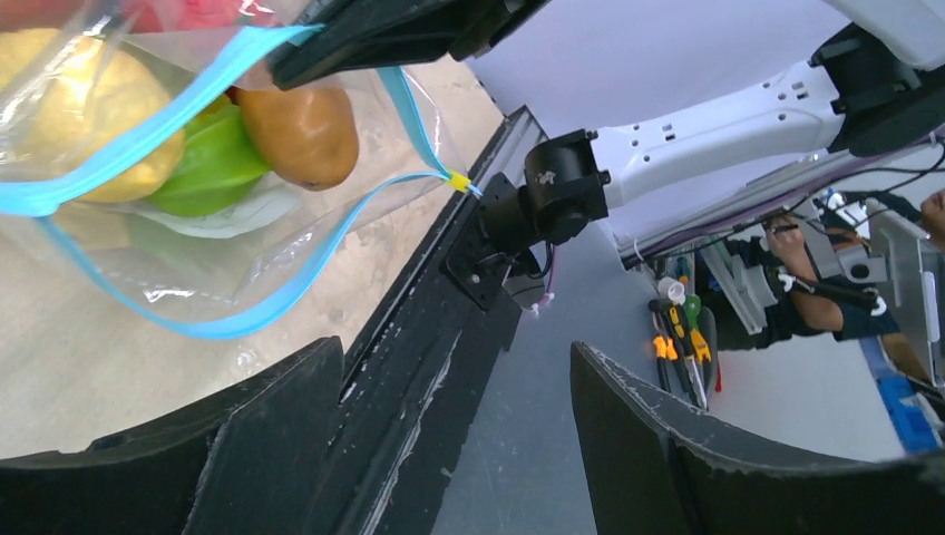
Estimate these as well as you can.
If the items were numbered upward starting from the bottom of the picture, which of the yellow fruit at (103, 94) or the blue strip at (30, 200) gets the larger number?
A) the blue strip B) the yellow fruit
B

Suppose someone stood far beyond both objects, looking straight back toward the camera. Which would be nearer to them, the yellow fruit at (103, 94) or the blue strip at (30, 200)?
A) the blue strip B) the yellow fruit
B

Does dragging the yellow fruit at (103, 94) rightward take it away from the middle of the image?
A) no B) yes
A

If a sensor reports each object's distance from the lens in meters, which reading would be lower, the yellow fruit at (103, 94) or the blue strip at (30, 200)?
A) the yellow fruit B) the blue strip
B

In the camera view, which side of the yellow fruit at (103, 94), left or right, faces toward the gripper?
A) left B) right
B

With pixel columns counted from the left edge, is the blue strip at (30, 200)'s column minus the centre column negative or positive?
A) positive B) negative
B

